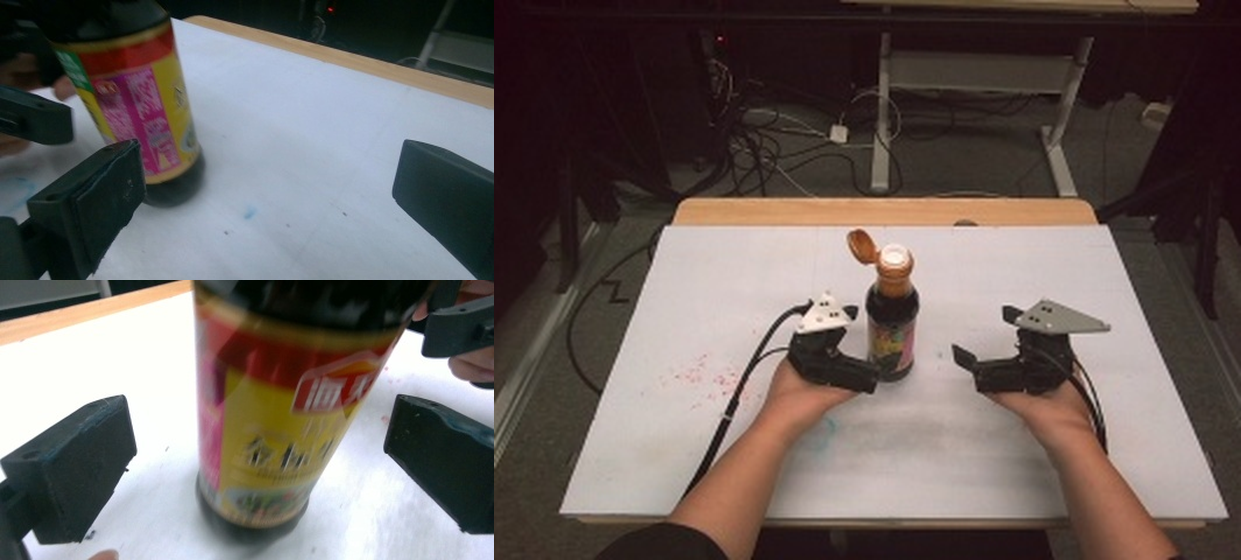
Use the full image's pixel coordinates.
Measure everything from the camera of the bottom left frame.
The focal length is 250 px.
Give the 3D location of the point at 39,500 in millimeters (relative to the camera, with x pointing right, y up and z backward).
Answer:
(-47, -18, -57)

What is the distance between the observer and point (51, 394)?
0.235 meters

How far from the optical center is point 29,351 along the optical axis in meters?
0.269

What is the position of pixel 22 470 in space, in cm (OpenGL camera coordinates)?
(-4.8, -1.1, -5.3)

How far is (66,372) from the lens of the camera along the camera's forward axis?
277mm

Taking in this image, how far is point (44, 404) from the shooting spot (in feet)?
0.724

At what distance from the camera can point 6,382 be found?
0.713ft

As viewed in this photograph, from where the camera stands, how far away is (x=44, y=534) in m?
0.061

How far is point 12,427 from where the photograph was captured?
185 millimetres

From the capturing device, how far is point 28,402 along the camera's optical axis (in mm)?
213

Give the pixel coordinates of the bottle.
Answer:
[274, 414]
